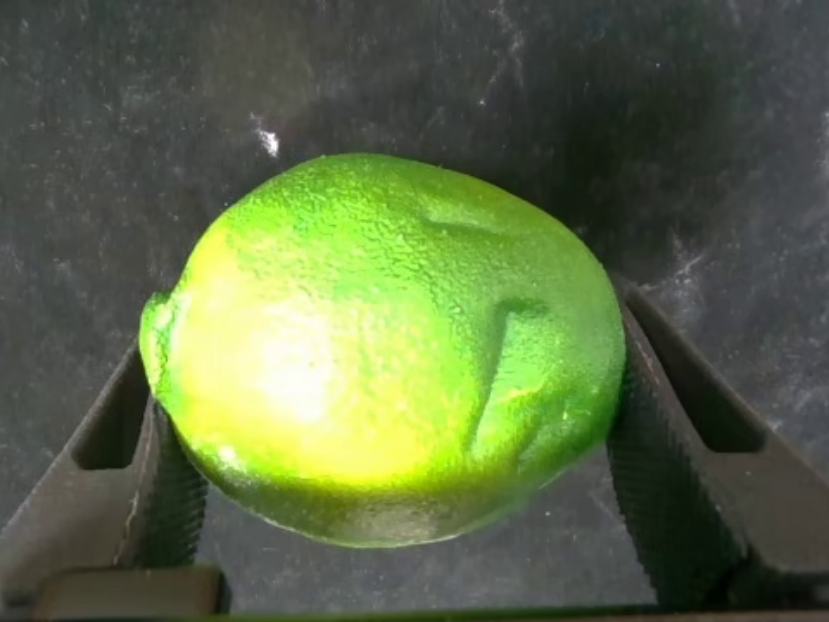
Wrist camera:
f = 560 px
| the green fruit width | 6 cm |
